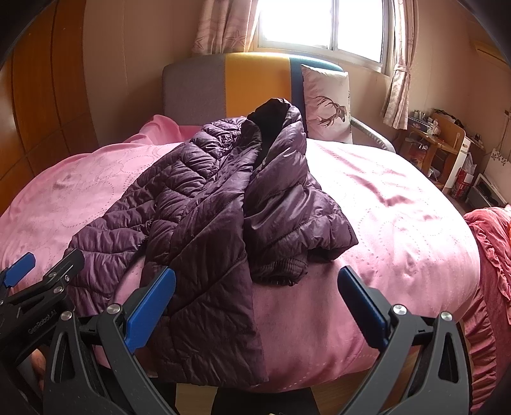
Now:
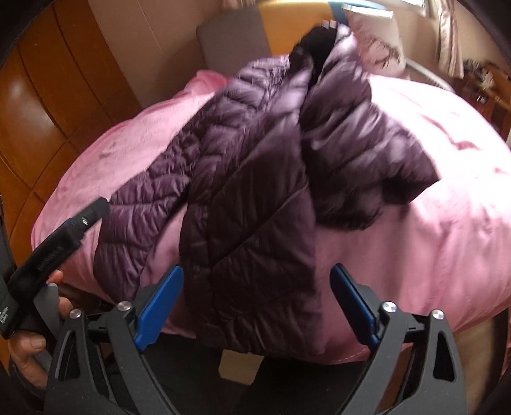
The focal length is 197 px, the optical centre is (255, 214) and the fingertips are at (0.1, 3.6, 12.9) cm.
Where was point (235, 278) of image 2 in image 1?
[191, 324]
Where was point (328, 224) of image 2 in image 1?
[262, 283]
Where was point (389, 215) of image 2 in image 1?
[314, 273]
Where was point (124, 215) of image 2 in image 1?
[85, 260]
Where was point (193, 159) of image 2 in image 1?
[149, 216]
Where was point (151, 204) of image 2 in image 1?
[111, 255]
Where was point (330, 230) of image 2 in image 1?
[264, 287]
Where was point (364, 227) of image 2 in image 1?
[292, 284]
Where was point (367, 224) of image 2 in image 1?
[294, 282]
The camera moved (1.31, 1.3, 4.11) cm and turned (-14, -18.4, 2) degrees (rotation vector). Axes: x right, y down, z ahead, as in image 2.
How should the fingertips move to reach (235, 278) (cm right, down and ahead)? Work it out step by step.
Same point in image 1: (191, 324)
Lens distortion: too large to triangulate
Estimated depth ≈ 13.5 cm
Right of the camera ≈ -1.4 cm
Down from the camera ≈ 4.6 cm
Offset = (right, down, depth) - fingertips = (-1.4, 4.6, 13.5) - (0.1, 3.6, 12.9) = (-1.5, 1.0, 0.6) cm
Between the fingers? maybe
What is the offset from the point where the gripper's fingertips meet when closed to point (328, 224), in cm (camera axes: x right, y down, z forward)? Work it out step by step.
Same point in image 1: (262, 283)
Lens distortion: small
Corrected for the turn = (262, 283) rotated by (14, 18.4, -2) degrees = (328, 233)
Shift in y = 233 - 224 = 9 px, too small to triangulate
Estimated depth ≈ 16.0 cm
Right of the camera ≈ 6.2 cm
Down from the camera ≈ 0.9 cm
Offset = (right, down, depth) - fingertips = (6.2, 0.9, 16.0) - (0.1, 3.6, 12.9) = (6.1, -2.7, 3.1) cm
Between the fingers? no
